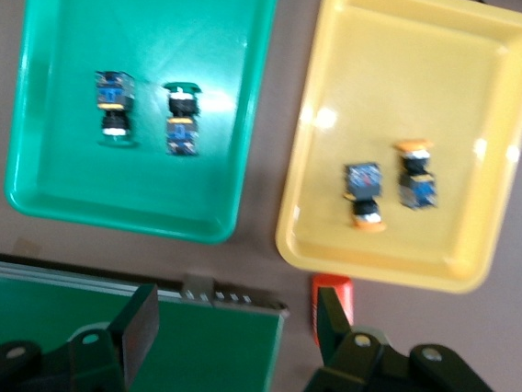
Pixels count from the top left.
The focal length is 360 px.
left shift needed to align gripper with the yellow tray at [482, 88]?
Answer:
no
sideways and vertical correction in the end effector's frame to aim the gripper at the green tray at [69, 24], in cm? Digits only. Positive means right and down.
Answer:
-20.1, -19.6
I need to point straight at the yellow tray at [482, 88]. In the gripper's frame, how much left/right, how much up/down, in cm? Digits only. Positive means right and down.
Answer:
28.3, -13.0
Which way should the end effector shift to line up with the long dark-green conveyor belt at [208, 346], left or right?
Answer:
left
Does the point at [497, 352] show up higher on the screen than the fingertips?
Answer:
no
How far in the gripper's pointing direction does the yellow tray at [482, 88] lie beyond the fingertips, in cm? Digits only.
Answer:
28.3
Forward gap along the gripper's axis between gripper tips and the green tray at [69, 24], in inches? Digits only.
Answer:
9.9
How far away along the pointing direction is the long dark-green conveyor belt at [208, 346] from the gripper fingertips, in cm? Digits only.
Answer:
19.2
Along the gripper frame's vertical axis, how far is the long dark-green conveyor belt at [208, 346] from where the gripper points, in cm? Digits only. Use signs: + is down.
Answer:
14.6
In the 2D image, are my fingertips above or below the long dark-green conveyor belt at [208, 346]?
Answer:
above
